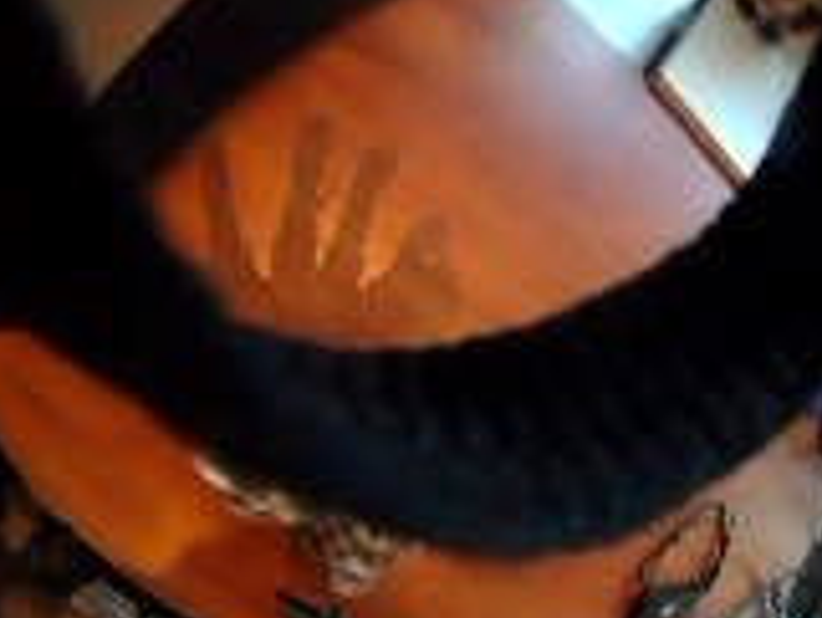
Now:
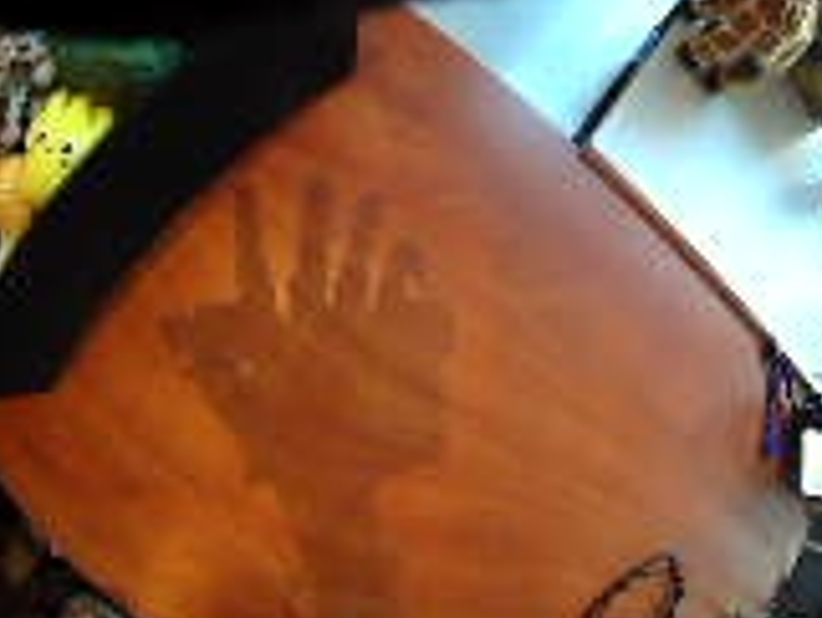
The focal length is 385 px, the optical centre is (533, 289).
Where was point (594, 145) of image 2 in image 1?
[662, 76]
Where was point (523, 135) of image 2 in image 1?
[588, 56]
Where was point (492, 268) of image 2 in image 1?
[559, 188]
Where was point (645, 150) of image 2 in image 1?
[712, 88]
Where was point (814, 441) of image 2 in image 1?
out of view
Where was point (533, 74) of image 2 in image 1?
[598, 3]
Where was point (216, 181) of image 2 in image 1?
[260, 75]
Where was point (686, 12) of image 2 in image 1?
out of view
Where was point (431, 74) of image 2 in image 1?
out of view
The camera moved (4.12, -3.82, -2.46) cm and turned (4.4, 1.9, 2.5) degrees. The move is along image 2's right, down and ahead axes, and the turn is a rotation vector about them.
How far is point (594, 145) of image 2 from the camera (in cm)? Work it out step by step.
In image 1: (662, 76)
Lens distortion: too large to triangulate
Estimated depth ≈ 36.4 cm
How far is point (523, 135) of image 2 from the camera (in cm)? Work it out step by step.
In image 1: (588, 56)
Lens distortion: too large to triangulate
Estimated depth ≈ 34.8 cm
